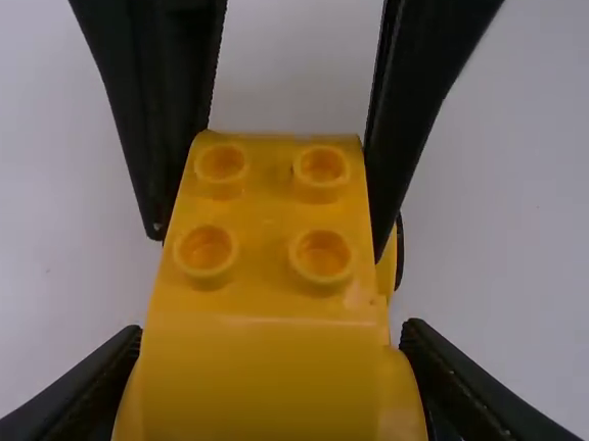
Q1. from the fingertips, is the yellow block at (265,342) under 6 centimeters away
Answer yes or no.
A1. Yes.

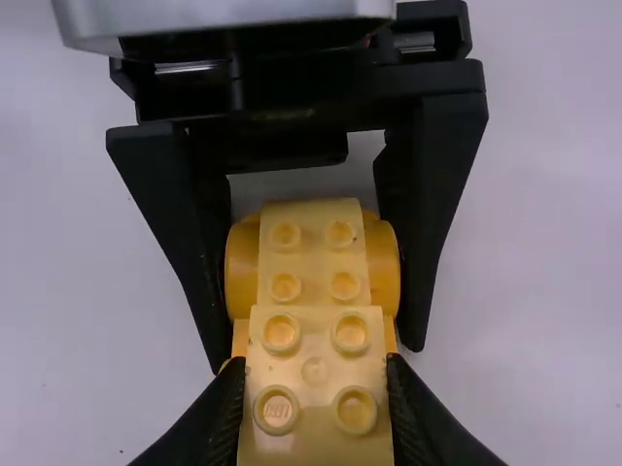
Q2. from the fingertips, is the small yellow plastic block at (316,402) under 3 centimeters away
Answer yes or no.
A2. Yes.

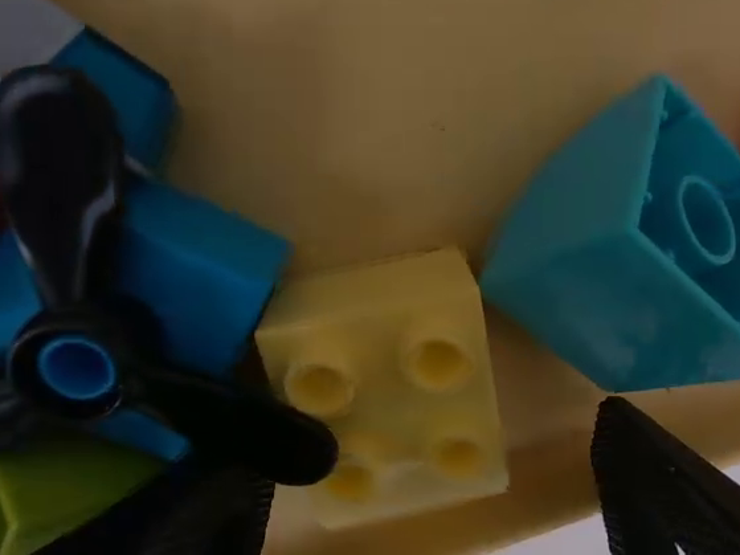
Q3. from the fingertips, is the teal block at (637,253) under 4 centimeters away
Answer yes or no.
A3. No.

